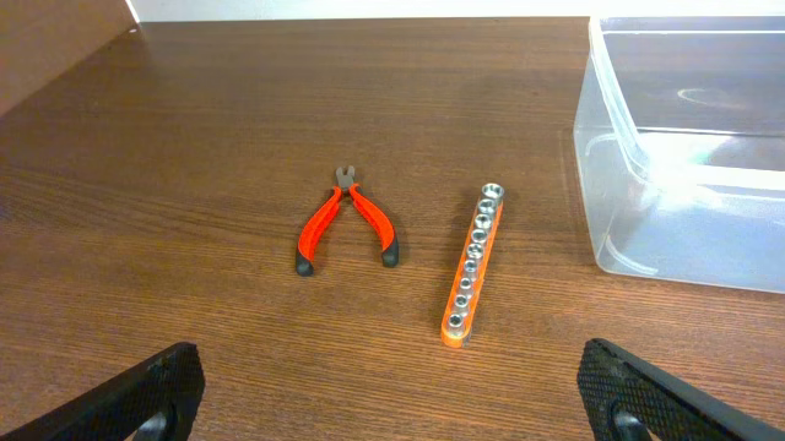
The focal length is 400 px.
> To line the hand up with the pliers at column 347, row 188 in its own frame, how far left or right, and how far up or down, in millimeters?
Left by 37 mm, down by 45 mm.
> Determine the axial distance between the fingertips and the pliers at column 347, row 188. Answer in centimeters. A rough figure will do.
Roughly 23 cm.
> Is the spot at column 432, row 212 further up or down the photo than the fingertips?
Up.
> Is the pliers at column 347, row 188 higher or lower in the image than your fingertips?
Higher.
